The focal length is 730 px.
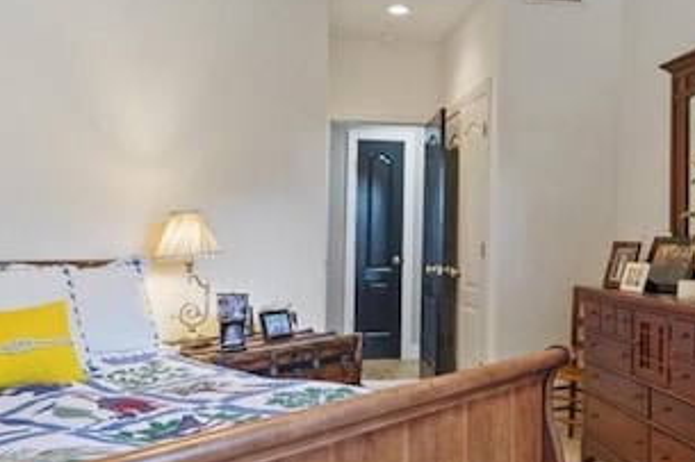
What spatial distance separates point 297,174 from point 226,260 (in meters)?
0.70

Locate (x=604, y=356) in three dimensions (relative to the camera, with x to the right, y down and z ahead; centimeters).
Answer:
(124, 60, 342)

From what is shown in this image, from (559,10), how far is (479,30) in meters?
0.60

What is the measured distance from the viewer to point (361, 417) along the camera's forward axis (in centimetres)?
147

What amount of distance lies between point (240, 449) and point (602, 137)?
3.87 metres

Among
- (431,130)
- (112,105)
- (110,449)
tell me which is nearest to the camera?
(110,449)

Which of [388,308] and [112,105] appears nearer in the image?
[112,105]

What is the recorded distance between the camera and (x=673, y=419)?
9.23 feet

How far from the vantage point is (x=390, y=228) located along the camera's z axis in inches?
267

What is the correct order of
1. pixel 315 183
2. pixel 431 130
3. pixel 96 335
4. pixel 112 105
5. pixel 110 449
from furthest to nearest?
pixel 431 130 → pixel 315 183 → pixel 112 105 → pixel 96 335 → pixel 110 449

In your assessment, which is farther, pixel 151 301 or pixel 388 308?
pixel 388 308

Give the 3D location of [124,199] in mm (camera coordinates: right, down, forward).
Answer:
(-1063, -150, 3613)

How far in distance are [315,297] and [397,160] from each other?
8.77 ft

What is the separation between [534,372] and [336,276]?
4611 millimetres

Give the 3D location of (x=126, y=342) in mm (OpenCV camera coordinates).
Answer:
(-878, 451, 2992)

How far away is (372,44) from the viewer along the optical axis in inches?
239

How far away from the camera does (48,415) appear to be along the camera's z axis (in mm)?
2095

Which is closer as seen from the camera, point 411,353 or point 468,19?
point 468,19

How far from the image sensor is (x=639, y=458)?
3.07 m

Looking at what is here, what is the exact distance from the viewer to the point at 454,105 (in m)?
5.57

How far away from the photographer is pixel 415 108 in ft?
20.1

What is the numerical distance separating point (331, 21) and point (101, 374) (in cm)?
366

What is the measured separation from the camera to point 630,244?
404cm
